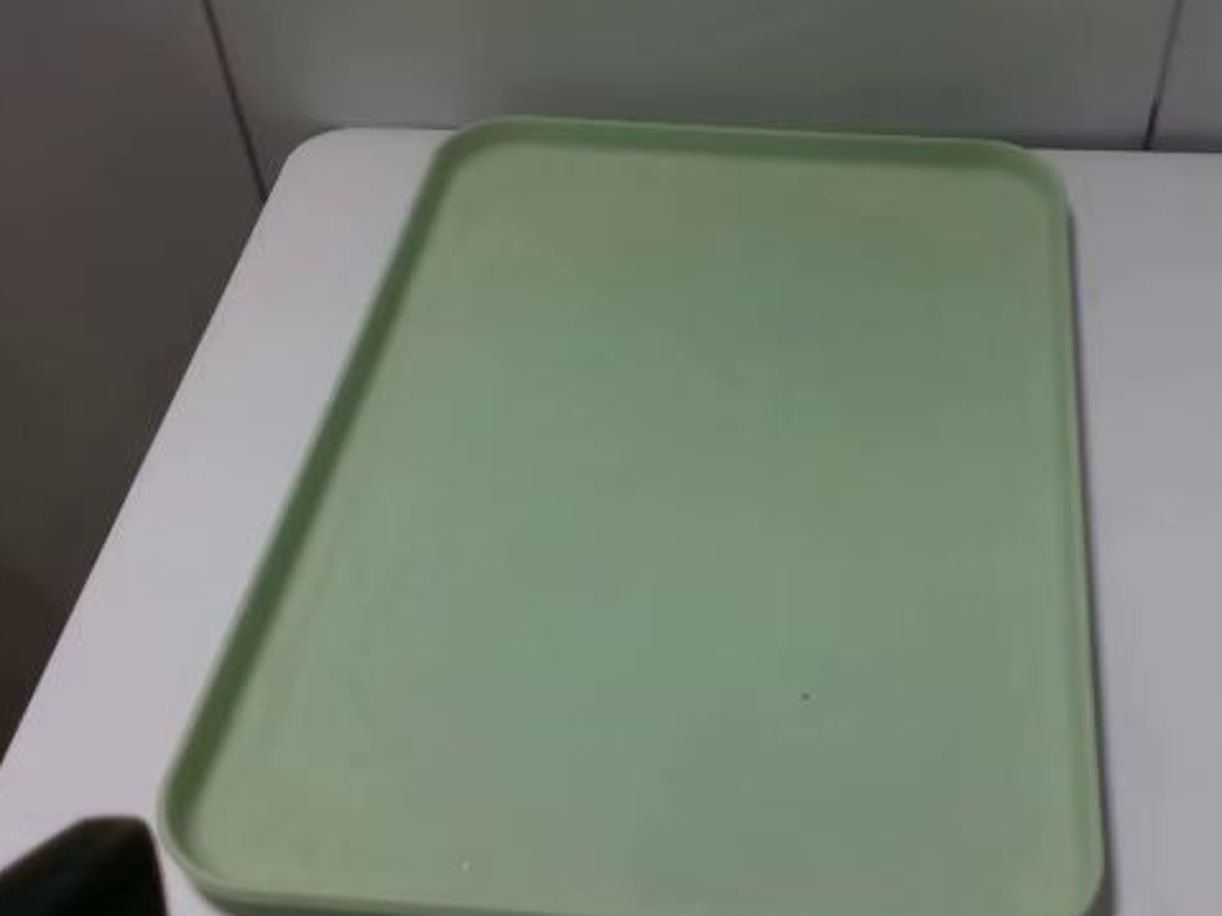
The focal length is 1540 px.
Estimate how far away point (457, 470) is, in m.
0.55
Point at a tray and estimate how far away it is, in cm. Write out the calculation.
Position in the image: (667, 611)
Opposite edges: (283, 513), (1083, 560)
Size in pixels = sqrt((1083 - 283)^2 + (560 - 513)^2) = 801 px
Real size: about 27.0 cm
Distance from the camera = focal length * real size / size in pixels = 1540 * 27.0 / 801 = 51.9 cm
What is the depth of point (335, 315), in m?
0.61
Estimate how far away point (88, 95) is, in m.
0.66
